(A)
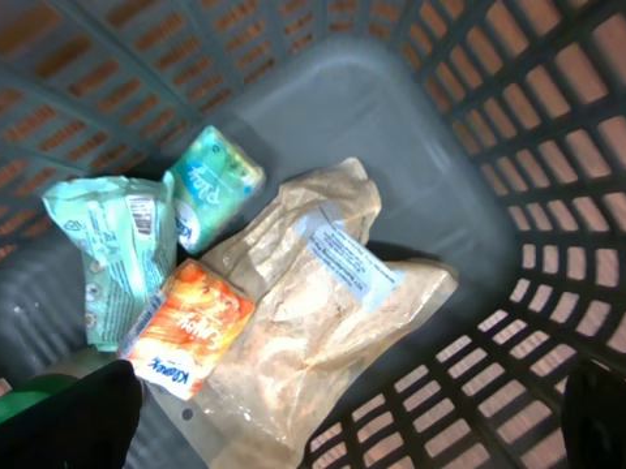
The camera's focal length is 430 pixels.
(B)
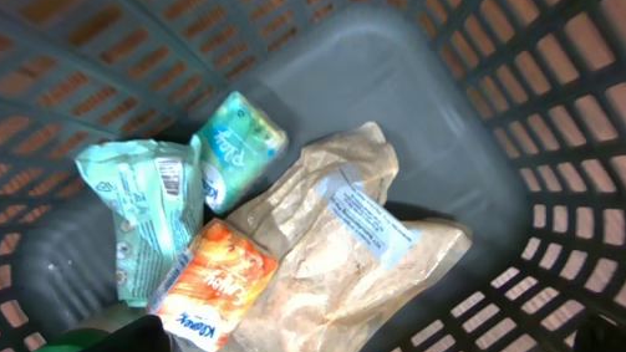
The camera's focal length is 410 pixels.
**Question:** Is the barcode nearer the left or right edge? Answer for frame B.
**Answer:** left

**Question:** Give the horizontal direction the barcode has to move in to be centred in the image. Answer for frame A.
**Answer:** right

